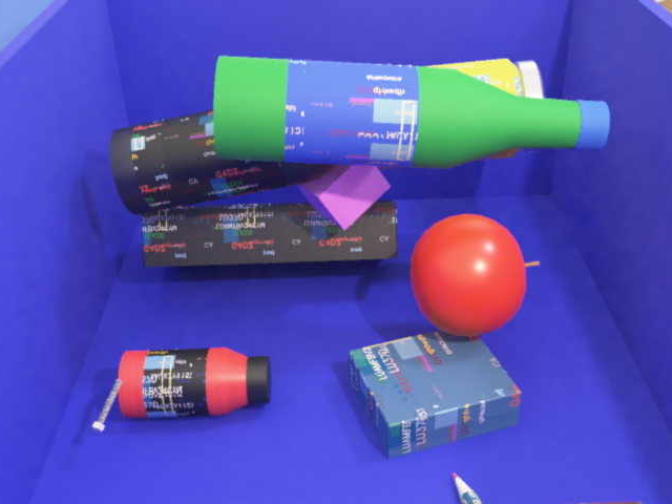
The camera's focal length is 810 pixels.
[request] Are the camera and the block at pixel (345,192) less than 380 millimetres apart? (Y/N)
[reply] N
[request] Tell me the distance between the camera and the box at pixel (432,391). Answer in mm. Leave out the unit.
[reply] 491
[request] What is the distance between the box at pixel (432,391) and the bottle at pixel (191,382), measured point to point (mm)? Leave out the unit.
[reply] 146
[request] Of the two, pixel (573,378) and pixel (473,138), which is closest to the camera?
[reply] pixel (473,138)
